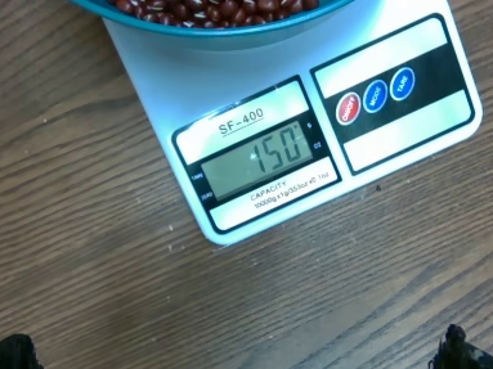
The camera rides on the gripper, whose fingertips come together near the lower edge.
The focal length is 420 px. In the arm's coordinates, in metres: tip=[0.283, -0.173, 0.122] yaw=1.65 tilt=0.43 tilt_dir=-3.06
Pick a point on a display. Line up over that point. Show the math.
Display: at (277, 151)
Spot straight below the gripper: (242, 268)
Error right in the image ≈ 0.017 m
Error up in the image ≈ 0.061 m
Image right, in the arm's axes = (cos(yaw), sin(yaw)) = (cos(1.65), sin(1.65)) = (-0.079, 0.997)
Image up, in the arm's axes = (-sin(yaw), cos(yaw)) = (-0.997, -0.079)
Move = error right · image right + error up · image up = 0.017 · (-0.079, 0.997) + 0.061 · (-0.997, -0.079) = (-0.062, 0.012) m
New position = tip + move = (0.283, -0.173) + (-0.062, 0.012) = (0.221, -0.161) m
Distance to move = √((-0.062)² + 0.012²) = 0.063 m
Lined up before the move (within 0.02 m)? 0.063 ≥ 0.02, so no
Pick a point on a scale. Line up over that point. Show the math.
Scale: at (291, 118)
Spot straight below the gripper: (242, 268)
Error right in the image ≈ 0.023 m
Error up in the image ≈ 0.076 m
Image right, in the arm's axes = (cos(yaw), sin(yaw)) = (cos(1.65), sin(1.65)) = (-0.079, 0.997)
Image up, in the arm's axes = (-sin(yaw), cos(yaw)) = (-0.997, -0.079)
Move = error right · image right + error up · image up = 0.023 · (-0.079, 0.997) + 0.076 · (-0.997, -0.079) = (-0.078, 0.017) m
New position = tip + move = (0.283, -0.173) + (-0.078, 0.017) = (0.205, -0.156) m
Distance to move = √((-0.078)² + 0.017²) = 0.080 m
Lined up before the move (within 0.02 m)? 0.080 ≥ 0.02, so no
